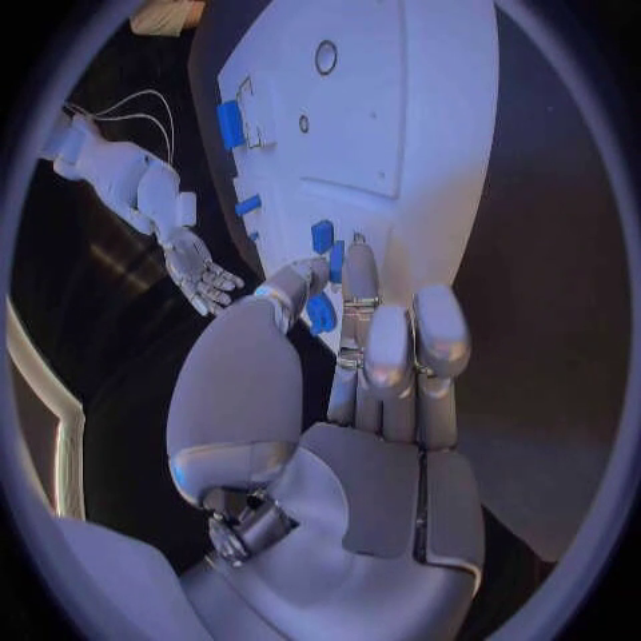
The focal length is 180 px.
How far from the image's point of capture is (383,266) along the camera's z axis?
13.9cm

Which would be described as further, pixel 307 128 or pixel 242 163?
pixel 242 163

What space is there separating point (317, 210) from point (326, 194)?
2.1 cm

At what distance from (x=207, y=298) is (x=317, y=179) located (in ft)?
0.875

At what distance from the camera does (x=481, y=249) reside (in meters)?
0.079

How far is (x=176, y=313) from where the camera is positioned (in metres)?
0.864

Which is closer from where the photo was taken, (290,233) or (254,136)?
(254,136)

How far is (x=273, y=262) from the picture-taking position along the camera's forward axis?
34.6 centimetres

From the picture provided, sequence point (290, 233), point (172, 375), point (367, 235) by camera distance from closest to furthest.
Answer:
1. point (367, 235)
2. point (290, 233)
3. point (172, 375)

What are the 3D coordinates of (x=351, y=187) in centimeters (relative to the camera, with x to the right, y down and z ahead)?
(2.2, -8.2, 12.5)

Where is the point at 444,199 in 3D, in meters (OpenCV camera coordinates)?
(0.071, -0.056, 0.082)

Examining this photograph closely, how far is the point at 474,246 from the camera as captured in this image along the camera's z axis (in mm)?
81

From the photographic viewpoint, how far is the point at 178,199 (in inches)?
8.71

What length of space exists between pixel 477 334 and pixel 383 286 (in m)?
0.084

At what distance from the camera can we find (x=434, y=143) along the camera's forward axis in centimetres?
7.0

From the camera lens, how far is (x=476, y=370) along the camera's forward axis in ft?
0.381

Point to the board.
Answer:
(401,122)
